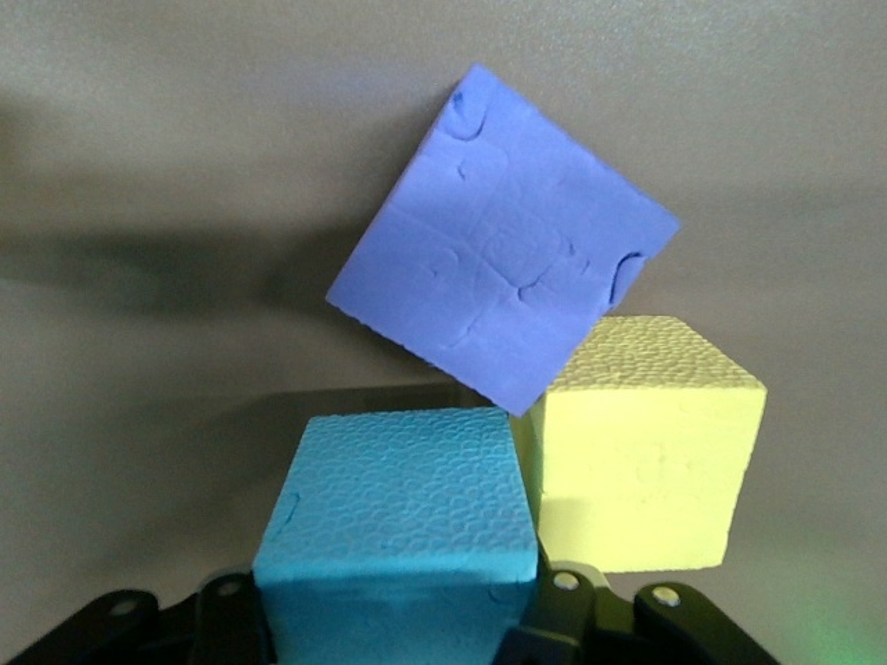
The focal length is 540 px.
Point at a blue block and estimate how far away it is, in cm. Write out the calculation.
Pixel: (398, 553)
Endpoints: (265, 536), (534, 536)
Span in the image = 534 − 265 = 269 px
Real span ≈ 5.7 cm
Depth = focal length × real span / span in the image = 540 × 5.7 / 269 = 11.4 cm
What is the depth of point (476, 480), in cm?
12.9
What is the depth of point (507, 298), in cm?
12.6
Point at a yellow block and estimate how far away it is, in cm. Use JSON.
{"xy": [635, 444], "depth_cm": 14.4}
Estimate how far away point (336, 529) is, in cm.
11.5
